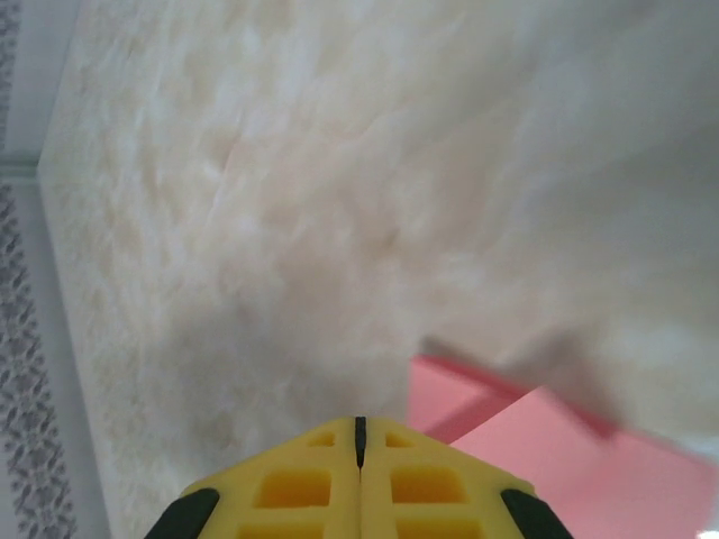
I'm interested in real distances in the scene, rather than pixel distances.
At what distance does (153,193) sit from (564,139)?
12.99 inches

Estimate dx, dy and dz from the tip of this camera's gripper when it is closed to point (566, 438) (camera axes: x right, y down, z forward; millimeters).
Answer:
(62, 14, 39)

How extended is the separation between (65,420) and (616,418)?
32.74 inches

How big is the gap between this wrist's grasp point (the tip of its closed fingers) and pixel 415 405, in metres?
0.091

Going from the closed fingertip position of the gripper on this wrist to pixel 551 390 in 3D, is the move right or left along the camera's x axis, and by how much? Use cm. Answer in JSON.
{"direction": "right", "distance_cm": 6.0}

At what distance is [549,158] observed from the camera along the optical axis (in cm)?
13.0

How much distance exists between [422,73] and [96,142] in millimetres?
435

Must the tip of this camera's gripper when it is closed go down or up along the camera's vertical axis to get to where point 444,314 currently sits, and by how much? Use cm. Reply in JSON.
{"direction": "up", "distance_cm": 2.0}

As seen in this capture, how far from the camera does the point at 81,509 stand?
70.0cm

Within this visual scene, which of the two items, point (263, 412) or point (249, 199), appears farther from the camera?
point (263, 412)

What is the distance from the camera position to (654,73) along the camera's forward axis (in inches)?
4.29

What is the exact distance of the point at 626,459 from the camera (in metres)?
0.124

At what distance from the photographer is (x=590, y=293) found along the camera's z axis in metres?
0.127

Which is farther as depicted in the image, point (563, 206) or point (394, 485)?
point (563, 206)

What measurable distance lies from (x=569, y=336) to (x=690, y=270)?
3.6cm

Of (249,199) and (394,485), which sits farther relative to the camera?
(249,199)

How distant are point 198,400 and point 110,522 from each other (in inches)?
20.08

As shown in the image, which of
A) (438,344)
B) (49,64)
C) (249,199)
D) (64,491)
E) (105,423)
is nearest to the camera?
(438,344)

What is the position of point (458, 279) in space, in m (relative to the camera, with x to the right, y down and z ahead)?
(0.036, 0.002, 0.159)

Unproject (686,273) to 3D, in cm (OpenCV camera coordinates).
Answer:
(8.2, 0.0, 11.0)

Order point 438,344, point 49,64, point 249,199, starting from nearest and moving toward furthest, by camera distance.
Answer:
point 438,344 → point 249,199 → point 49,64

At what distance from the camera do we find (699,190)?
0.106 meters

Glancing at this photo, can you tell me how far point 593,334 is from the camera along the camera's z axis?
5.03 inches

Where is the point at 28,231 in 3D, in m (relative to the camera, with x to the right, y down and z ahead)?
(-0.565, -0.073, 0.746)

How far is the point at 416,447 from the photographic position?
76mm

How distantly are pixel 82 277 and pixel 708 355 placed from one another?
66.8 centimetres

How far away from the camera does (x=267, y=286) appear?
25.2 cm
